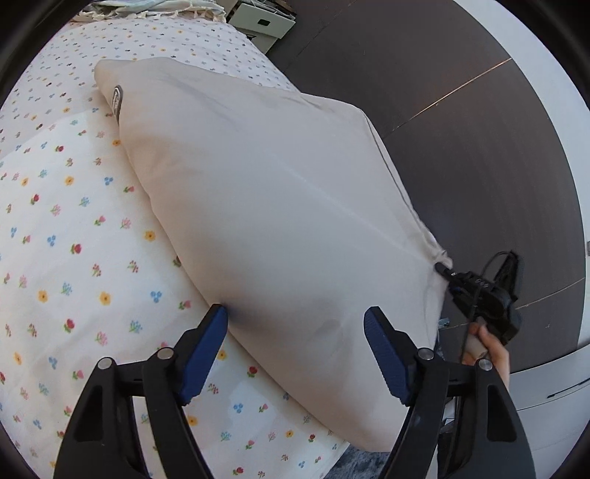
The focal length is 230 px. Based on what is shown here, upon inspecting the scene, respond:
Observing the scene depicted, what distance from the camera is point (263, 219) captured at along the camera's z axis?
0.468 ft

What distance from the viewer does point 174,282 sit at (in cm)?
11.8

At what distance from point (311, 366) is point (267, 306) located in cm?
4.9

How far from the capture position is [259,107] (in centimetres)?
20.7

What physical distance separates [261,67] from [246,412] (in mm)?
406

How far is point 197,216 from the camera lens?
0.128 meters

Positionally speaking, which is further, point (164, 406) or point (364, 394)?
point (364, 394)

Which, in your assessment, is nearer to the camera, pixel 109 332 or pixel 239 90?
pixel 109 332

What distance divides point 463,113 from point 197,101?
1.081 meters

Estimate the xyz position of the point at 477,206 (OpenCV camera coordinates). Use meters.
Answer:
(0.869, -0.206, 0.798)

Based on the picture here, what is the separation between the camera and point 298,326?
0.133 m

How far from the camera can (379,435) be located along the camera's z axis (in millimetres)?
125

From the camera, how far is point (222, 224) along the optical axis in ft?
0.426

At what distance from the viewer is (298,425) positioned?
130 mm

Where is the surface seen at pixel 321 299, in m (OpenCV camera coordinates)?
(0.019, 0.031, 0.144)

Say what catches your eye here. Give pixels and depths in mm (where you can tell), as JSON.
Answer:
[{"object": "pale drawer cabinet", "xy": [263, 21]}, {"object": "large folded beige cloth garment", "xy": [265, 206], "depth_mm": 147}]

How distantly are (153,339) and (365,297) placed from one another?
0.147m

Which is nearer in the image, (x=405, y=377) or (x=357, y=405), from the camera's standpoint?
(x=405, y=377)
